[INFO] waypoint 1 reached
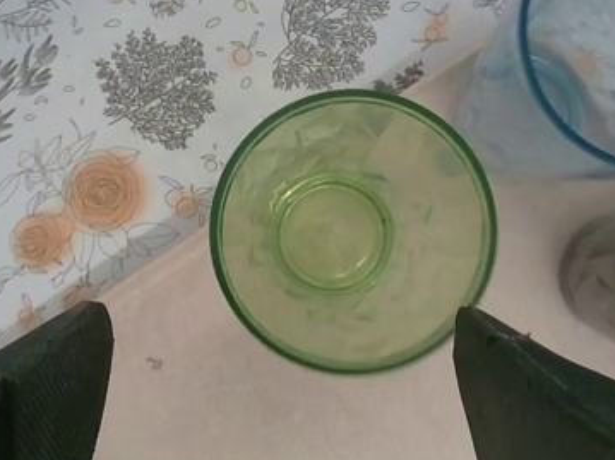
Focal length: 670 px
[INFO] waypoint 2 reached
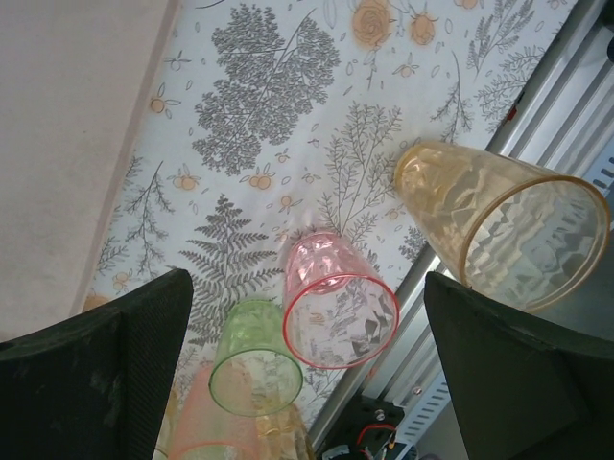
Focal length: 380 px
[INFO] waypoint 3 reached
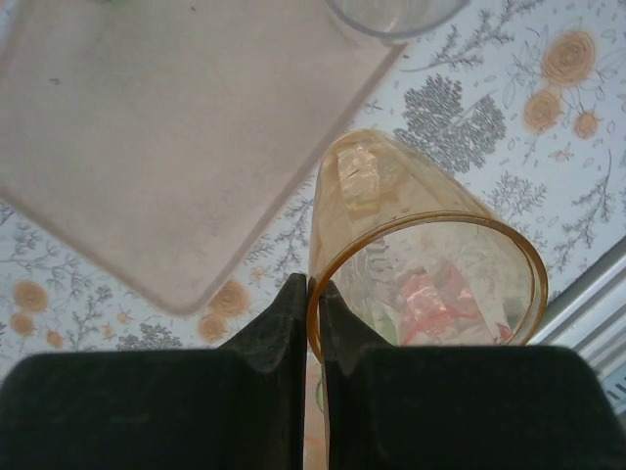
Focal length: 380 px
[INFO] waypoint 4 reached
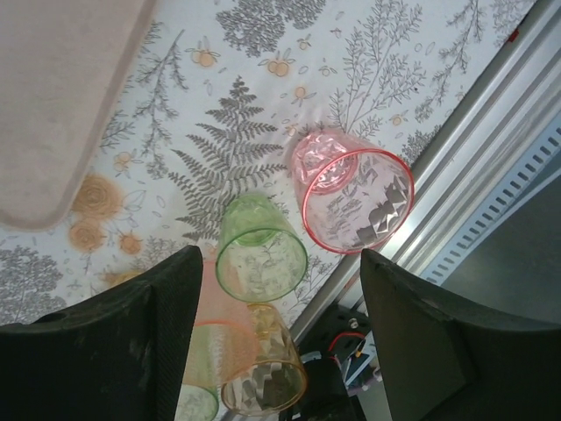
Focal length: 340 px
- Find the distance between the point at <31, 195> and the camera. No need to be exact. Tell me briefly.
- It's 283mm away.
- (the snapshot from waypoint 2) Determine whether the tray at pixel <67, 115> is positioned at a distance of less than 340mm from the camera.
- Yes
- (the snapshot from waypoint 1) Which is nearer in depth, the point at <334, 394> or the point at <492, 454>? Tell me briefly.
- The point at <492, 454> is in front.
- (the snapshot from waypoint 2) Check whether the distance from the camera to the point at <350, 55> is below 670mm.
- Yes
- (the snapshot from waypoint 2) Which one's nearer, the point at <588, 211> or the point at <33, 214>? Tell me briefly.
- The point at <588, 211>, I think.
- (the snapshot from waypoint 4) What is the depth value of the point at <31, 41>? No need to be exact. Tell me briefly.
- 236mm or so.
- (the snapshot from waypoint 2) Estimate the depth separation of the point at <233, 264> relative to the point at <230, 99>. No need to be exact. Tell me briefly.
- Something like 58mm.
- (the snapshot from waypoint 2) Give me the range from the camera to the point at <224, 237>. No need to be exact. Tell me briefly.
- About 322mm from the camera.
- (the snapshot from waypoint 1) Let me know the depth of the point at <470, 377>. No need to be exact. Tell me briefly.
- Approximately 137mm.
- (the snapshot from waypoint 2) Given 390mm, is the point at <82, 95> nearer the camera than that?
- Yes
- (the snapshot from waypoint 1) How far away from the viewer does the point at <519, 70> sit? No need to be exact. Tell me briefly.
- I'd say 201mm.
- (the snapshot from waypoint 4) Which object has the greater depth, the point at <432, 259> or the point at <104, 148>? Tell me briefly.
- The point at <432, 259> is farther.
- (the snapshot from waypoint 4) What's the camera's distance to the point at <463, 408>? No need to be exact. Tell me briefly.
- Roughly 68mm.
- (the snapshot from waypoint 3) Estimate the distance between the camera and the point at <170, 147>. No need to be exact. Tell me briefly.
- 345mm.
